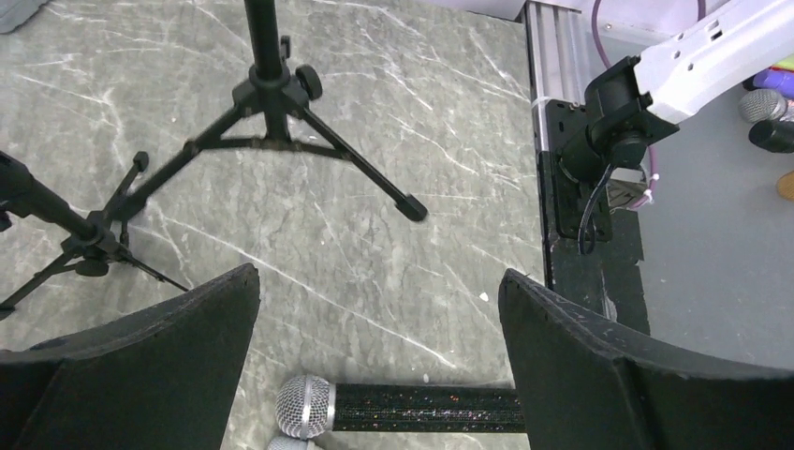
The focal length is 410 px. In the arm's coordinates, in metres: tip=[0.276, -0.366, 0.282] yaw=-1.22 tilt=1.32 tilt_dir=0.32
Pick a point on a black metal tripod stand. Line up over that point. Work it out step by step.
Black metal tripod stand: pixel (276, 93)
Spot straight below the gripper: (347, 358)
Offset right in the picture ≈ -0.058 m
Offset up in the picture ≈ 0.116 m
Picture right, in the arm's axes = (cos(yaw), sin(yaw)) = (cos(-1.22), sin(-1.22)) = (0.344, -0.939)
Picture up, in the arm's axes = (-sin(yaw), cos(yaw)) = (0.939, 0.344)
Move = offset right · picture right + offset up · picture up = -0.058 · (0.344, -0.939) + 0.116 · (0.939, 0.344) = (0.089, 0.094) m
New position = tip + move = (0.276, -0.366) + (0.089, 0.094) = (0.365, -0.272) m
Length of the move = √(0.089² + 0.094²) = 0.129 m
Already lined up (within 0.02 m)? 0.129 ≥ 0.02, so no
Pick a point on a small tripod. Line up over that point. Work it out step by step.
Small tripod: pixel (92, 244)
Spot straight below the gripper: (347, 358)
Offset right in the picture ≈ -0.209 m
Offset up in the picture ≈ 0.069 m
Picture right, in the arm's axes = (cos(yaw), sin(yaw)) = (cos(-1.22), sin(-1.22)) = (0.344, -0.939)
Picture up, in the arm's axes = (-sin(yaw), cos(yaw)) = (0.939, 0.344)
Move = offset right · picture right + offset up · picture up = -0.209 · (0.344, -0.939) + 0.069 · (0.939, 0.344) = (-0.007, 0.220) m
New position = tip + move = (0.276, -0.366) + (-0.007, 0.220) = (0.269, -0.146) m
Length of the move = √((-0.007)² + 0.220²) = 0.220 m
Already lined up (within 0.02 m)? 0.220 ≥ 0.02, so no
